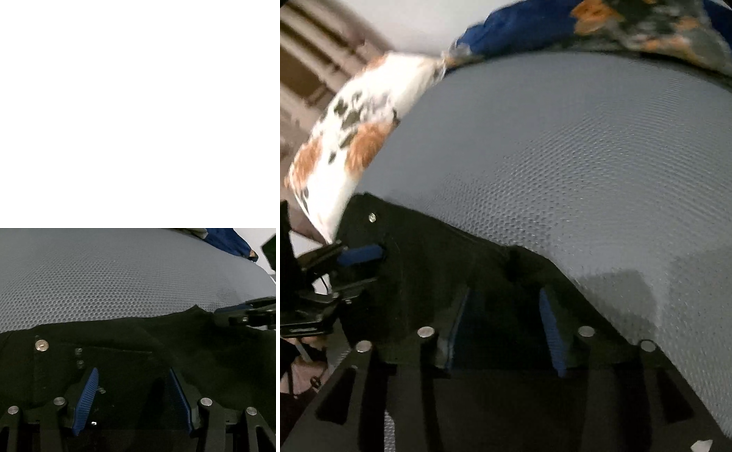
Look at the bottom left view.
The spot at (222, 241) sits 16.3 inches from the camera.
The scene depth at the spot at (119, 324) is 6.4 inches.
When the black pants at (223, 355) and the spot at (149, 278) are compared by distance to the camera, the closer is the black pants at (223, 355).
From the black pants at (223, 355) to the spot at (222, 241) it is 17.4 inches.
Given the spot at (177, 237) and the spot at (86, 252), the farther one from the lens is the spot at (177, 237).
In this image, the depth of the spot at (186, 301) is roughly 9.7 inches.
From the viewpoint of this photo, the spot at (91, 269) is 8.7 inches away.
